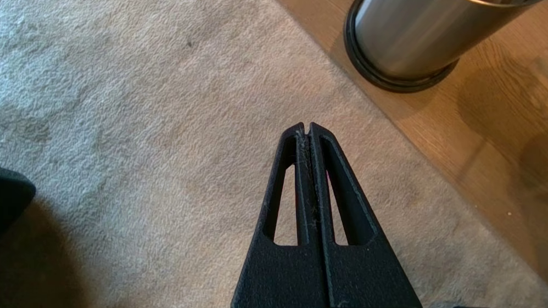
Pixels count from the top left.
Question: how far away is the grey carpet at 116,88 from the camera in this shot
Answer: Estimated at 27.0 in.

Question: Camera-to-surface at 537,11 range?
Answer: Depth: 27.9 in.

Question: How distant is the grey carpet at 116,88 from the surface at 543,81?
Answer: Estimated: 32.8 in.

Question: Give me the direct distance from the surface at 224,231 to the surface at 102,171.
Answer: It comes to 10.0 in.

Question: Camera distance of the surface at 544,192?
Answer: That's 26.7 in.

